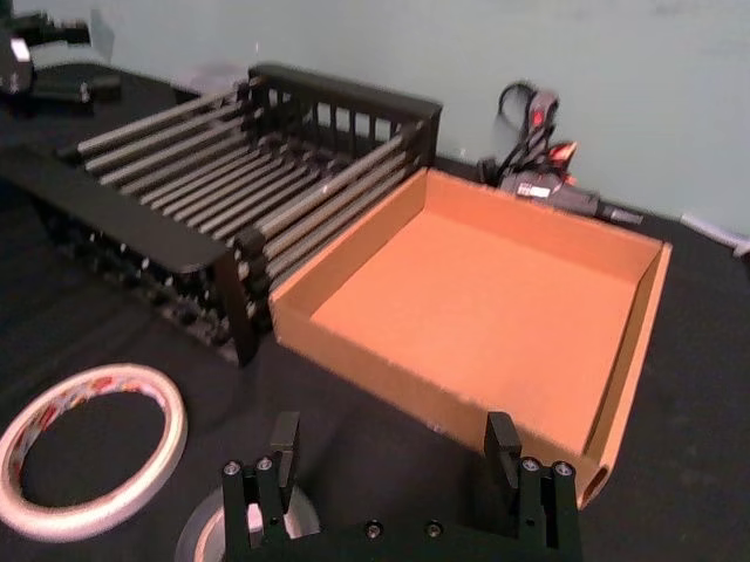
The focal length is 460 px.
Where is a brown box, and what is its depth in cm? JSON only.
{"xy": [466, 301], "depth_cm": 33.6}
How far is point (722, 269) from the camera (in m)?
0.37
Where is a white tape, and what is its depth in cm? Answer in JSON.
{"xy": [91, 518], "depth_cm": 21.0}
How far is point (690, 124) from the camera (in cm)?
37.2
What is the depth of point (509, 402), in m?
0.27
